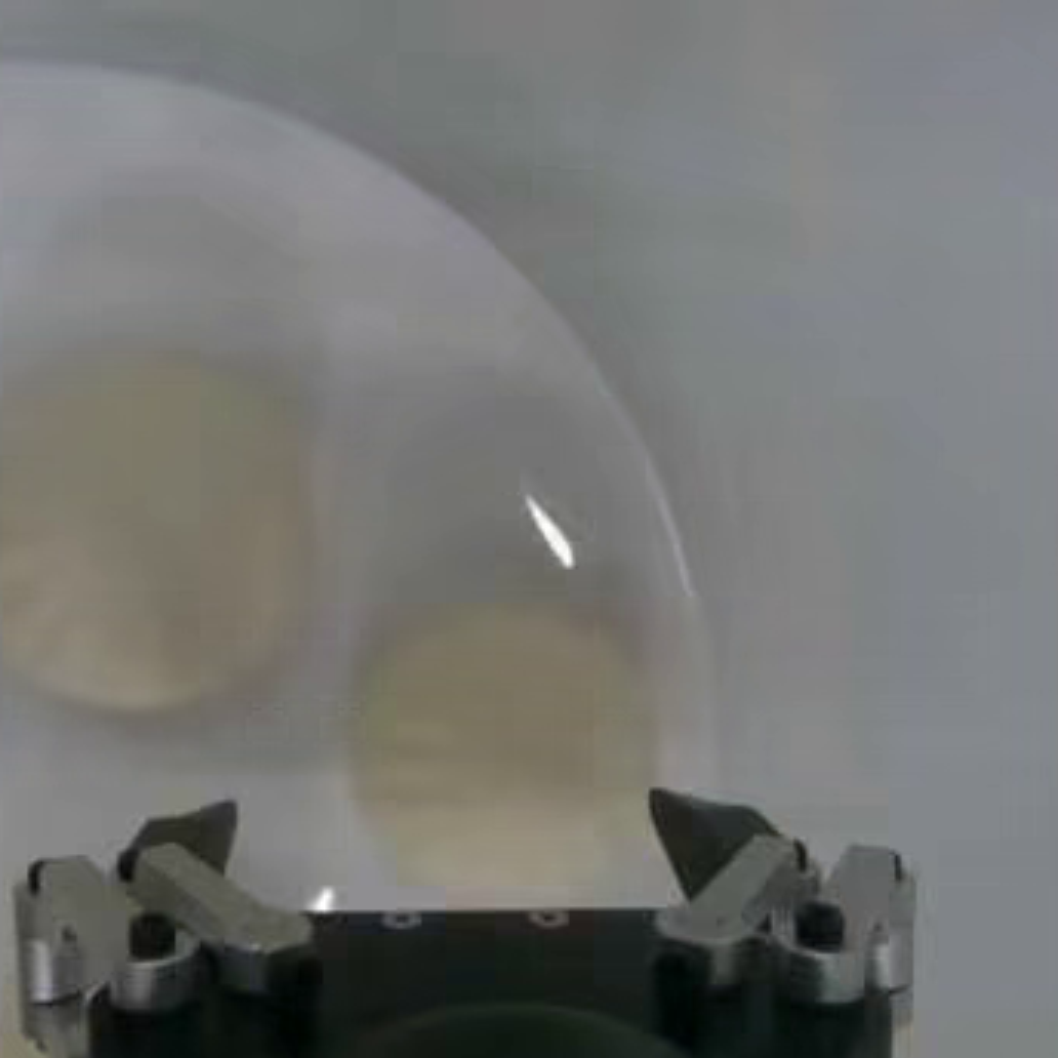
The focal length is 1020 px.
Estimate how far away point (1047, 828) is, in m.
0.36
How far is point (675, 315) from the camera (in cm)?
30.2
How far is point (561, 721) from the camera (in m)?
0.28
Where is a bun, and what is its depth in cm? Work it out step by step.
Pixel: (146, 533)
Opposite edges: (139, 352), (139, 711)
Size in pixels = 711 - 352 = 359 px
Actual size ≈ 8.7 cm
Distance = focal length * actual size / size in pixels = 1020 * 8.7 / 359 = 24.7 cm
